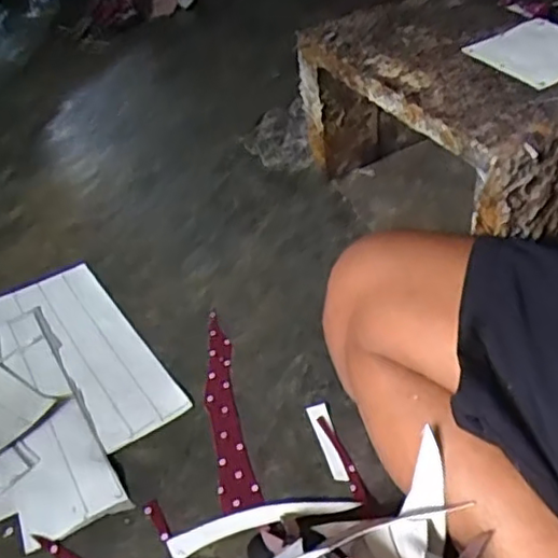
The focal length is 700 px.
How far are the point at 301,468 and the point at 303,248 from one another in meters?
0.261

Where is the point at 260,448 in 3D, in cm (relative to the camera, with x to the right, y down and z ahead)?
(-1.5, 13.5, 55.6)

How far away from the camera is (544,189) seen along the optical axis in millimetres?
552

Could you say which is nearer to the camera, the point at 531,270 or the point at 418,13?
the point at 531,270

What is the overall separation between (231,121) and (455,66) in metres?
0.396

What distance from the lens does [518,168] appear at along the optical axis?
0.526 m

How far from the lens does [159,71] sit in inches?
43.56

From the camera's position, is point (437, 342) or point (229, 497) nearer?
point (437, 342)

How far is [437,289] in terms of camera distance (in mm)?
459

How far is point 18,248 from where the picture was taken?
0.787 metres

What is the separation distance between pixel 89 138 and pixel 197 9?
17.14 inches

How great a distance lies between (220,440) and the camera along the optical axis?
0.568m

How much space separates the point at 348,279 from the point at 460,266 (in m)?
0.085

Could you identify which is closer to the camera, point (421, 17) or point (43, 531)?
point (43, 531)

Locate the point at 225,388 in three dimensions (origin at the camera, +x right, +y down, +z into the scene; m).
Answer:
(-0.046, 0.094, 0.602)

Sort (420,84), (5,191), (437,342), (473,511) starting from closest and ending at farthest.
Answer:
1. (473,511)
2. (437,342)
3. (420,84)
4. (5,191)

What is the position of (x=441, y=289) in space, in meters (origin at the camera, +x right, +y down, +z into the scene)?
(0.107, 0.007, 0.457)

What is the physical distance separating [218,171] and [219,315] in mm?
251

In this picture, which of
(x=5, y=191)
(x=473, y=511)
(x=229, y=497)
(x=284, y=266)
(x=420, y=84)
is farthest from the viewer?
(x=5, y=191)

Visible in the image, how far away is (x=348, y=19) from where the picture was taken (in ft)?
2.409

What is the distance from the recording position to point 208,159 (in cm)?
88.5

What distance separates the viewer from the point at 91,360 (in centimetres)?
64.8

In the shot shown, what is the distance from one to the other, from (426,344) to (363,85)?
0.296 metres
